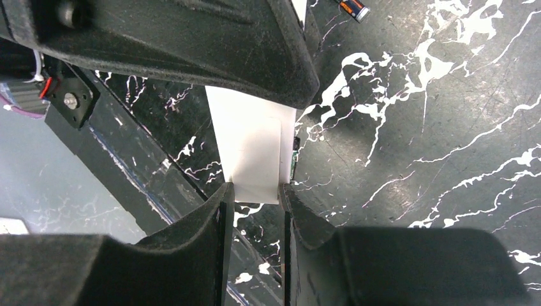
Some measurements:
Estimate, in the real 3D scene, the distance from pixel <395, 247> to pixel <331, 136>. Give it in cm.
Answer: 21 cm
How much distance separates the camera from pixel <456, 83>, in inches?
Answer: 8 in
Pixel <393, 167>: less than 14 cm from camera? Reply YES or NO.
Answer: NO
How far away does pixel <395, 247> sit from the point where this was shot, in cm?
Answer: 3 cm
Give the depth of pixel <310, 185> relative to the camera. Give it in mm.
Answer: 259 mm
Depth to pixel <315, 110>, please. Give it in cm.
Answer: 23 cm
